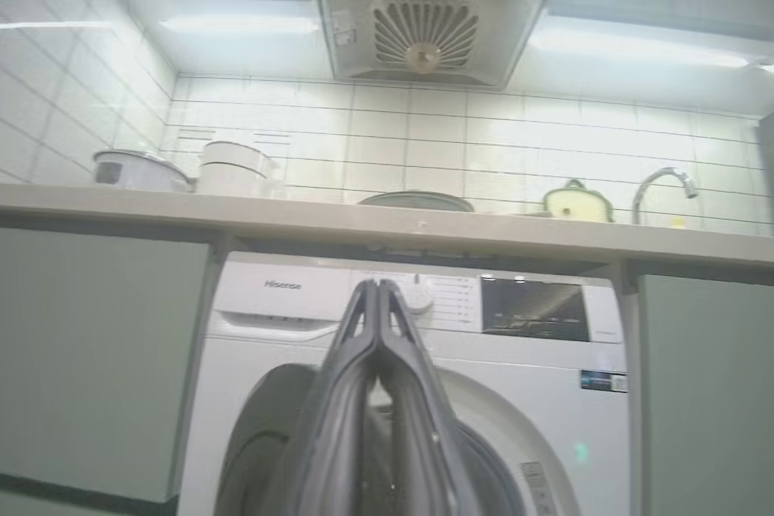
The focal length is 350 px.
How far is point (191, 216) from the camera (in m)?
0.516
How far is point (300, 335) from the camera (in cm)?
51.6
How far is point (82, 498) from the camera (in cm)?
50.4
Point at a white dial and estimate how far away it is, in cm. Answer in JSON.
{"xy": [417, 289], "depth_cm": 50.5}
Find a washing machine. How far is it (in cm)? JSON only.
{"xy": [519, 330], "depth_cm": 50.6}
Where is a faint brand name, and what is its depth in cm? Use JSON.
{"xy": [274, 284], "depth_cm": 53.0}
